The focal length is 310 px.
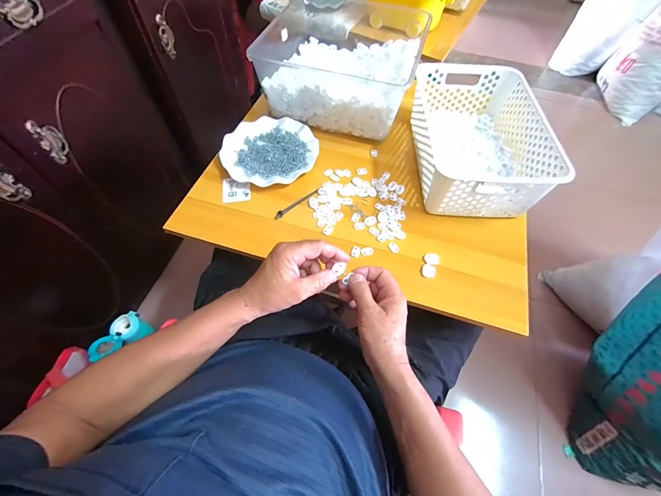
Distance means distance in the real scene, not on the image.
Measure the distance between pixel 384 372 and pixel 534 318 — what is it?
36.22 inches

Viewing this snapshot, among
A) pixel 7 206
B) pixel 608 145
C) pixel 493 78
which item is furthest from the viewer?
pixel 608 145

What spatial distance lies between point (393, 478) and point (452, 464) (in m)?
0.13

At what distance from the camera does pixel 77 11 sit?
0.56m

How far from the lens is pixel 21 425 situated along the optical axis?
0.909 feet

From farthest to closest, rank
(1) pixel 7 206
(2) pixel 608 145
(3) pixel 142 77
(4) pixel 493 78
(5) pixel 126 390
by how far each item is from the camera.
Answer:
(2) pixel 608 145 > (3) pixel 142 77 > (4) pixel 493 78 > (1) pixel 7 206 > (5) pixel 126 390

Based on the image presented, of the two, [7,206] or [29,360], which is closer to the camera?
[7,206]

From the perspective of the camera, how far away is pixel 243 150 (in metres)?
0.61

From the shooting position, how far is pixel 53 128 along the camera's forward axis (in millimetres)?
573

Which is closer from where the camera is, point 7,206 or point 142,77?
point 7,206

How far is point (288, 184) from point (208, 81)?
0.62m

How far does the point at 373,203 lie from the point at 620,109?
1.74 metres

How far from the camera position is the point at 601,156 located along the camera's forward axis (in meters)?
1.50

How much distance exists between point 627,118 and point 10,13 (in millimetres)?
2186

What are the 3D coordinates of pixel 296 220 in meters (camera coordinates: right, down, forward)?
(-0.060, -0.048, 0.539)

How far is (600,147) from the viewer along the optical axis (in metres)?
1.53

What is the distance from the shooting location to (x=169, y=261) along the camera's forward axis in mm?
1000

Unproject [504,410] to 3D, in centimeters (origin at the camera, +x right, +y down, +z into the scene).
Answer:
(52.1, 48.7, 92.3)

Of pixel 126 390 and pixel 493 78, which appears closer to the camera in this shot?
pixel 126 390

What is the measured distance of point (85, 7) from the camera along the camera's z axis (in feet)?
1.89

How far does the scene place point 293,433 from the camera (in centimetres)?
28.4

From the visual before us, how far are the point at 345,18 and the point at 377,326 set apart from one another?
0.95 m

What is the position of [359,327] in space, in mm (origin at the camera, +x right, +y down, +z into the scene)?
(35, 95, 370)
